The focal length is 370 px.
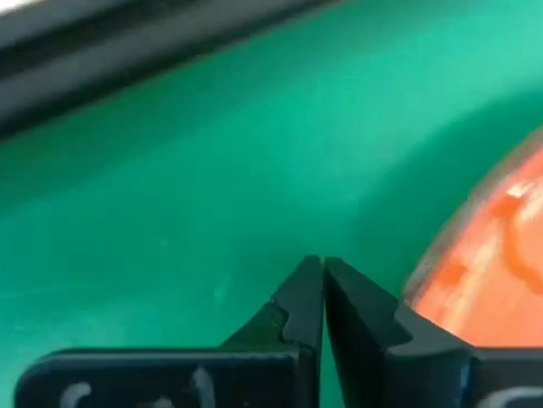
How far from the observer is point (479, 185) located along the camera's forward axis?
13.4 cm

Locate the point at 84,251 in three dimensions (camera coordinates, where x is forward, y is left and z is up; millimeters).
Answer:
(110, 55, -14)

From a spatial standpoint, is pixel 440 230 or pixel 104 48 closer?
pixel 104 48

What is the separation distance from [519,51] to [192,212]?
5.13 inches

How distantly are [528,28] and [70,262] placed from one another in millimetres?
175

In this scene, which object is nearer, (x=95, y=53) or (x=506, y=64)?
(x=95, y=53)

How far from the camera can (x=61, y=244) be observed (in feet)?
0.357

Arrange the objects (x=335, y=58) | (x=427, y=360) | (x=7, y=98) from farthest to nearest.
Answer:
1. (x=335, y=58)
2. (x=7, y=98)
3. (x=427, y=360)

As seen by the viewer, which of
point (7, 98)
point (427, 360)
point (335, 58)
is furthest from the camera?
point (335, 58)

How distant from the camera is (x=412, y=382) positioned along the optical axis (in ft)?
0.149

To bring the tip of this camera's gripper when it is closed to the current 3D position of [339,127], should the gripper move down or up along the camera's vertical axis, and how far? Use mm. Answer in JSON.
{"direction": "up", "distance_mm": 45}

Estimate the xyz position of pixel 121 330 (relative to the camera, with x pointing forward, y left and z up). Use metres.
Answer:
(0.115, 0.046, -0.039)

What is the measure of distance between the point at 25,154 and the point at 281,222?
0.076 meters

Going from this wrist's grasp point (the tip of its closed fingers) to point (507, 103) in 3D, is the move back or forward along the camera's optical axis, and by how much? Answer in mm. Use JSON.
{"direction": "forward", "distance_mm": 22}

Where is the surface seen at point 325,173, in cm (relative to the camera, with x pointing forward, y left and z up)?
(12.1, -1.8, 1.0)

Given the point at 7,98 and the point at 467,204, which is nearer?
the point at 7,98

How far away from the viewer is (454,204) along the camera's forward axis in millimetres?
132

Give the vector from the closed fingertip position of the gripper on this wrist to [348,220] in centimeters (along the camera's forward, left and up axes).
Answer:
(1.6, -1.1, 1.4)

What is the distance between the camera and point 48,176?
0.106 meters

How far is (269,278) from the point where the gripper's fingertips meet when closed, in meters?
0.021

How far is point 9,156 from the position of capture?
0.104m

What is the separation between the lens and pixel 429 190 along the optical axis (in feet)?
0.423

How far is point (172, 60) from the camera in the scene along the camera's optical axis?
0.107 m

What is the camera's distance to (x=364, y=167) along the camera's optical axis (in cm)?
12.4

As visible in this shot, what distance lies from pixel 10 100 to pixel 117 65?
27mm

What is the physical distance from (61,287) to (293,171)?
7.8 centimetres
